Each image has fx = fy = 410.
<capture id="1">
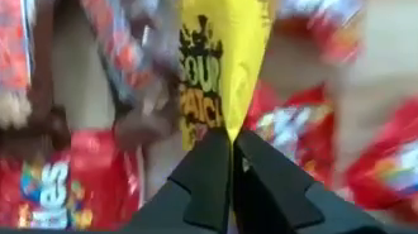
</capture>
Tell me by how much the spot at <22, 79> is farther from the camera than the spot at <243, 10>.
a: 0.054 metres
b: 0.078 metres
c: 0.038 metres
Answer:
a
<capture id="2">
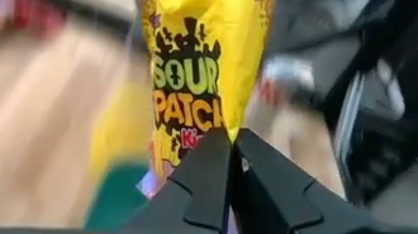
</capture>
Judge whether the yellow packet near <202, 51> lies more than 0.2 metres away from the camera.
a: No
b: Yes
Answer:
a
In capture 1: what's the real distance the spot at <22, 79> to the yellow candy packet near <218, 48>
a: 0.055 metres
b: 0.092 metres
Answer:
b
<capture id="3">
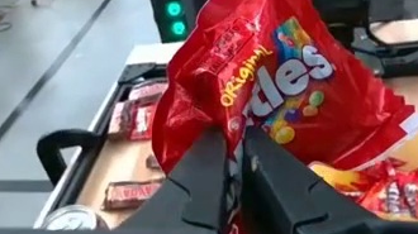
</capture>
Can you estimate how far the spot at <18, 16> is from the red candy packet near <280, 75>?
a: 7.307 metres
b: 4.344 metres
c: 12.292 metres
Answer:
b
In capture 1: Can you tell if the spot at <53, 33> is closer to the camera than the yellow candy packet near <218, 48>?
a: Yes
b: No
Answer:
b
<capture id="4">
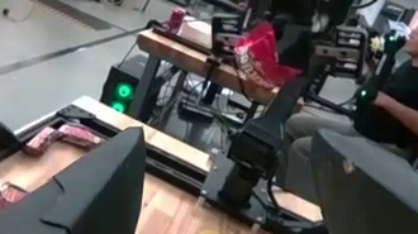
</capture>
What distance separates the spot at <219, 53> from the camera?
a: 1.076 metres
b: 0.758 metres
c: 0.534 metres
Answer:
c
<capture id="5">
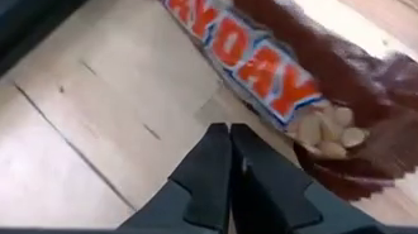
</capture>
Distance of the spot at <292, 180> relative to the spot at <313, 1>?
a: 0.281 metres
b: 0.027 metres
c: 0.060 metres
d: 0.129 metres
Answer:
c
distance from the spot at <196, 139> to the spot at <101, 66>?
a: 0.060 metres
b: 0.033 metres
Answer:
b
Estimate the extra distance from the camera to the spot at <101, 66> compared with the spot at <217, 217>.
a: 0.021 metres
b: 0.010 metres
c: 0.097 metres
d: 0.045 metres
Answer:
d
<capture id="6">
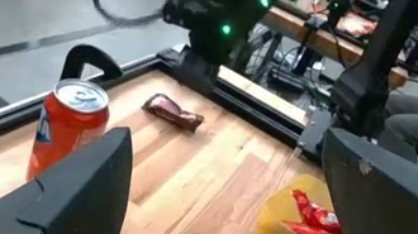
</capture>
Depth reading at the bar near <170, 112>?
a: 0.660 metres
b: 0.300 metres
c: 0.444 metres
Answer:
a
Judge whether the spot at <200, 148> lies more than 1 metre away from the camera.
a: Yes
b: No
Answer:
b
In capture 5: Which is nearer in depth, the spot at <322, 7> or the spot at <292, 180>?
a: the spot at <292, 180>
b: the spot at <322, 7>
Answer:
a
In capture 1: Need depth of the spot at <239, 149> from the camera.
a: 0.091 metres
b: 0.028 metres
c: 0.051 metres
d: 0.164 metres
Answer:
a
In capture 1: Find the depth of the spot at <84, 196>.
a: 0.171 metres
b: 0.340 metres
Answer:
a
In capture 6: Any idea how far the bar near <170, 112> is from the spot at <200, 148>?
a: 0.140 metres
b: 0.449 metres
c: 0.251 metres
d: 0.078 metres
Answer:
d
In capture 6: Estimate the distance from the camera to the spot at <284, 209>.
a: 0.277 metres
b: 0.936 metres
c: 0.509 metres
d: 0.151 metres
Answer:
c
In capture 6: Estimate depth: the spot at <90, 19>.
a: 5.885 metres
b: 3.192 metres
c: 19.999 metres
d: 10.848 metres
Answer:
b
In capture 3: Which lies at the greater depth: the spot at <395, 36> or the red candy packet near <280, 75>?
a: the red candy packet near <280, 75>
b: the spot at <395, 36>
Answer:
b
